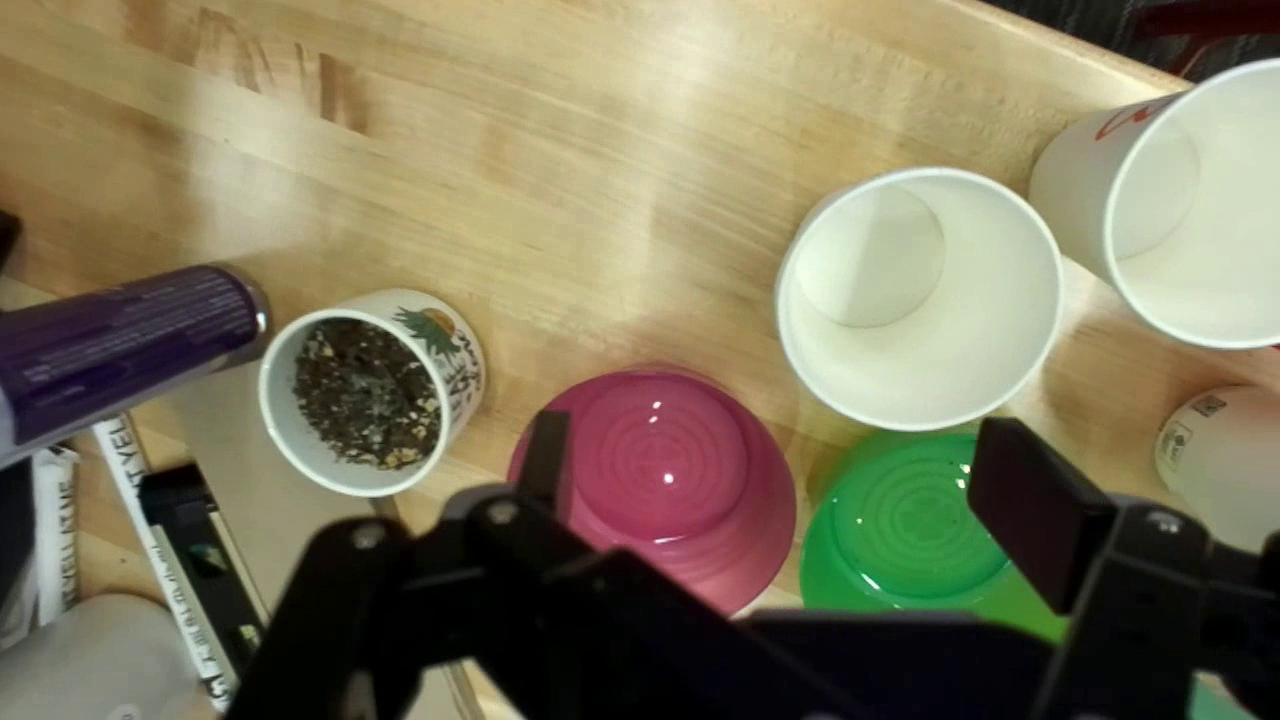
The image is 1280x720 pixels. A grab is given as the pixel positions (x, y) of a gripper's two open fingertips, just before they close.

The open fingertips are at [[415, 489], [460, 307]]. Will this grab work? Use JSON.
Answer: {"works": true}

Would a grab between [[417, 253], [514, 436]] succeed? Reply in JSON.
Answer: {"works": false, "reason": "slips"}

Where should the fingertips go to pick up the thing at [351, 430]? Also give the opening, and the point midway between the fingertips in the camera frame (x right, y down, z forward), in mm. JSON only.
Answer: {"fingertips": [[356, 288], [458, 458]], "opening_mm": 90, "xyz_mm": [-107, 7, 336]}

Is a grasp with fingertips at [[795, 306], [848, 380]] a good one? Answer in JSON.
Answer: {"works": false, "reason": "too_narrow"}

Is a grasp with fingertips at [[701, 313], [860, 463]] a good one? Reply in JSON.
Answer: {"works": false, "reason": "slips"}

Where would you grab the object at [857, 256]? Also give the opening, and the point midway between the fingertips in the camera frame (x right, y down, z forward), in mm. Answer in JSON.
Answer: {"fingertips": [[771, 235], [977, 411]], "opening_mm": 89, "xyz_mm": [77, -12, 240]}

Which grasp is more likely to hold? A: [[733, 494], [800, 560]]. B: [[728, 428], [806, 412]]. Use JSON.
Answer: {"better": "A", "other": "blocked"}

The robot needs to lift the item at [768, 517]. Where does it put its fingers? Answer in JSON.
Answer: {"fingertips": [[737, 505], [812, 530]]}

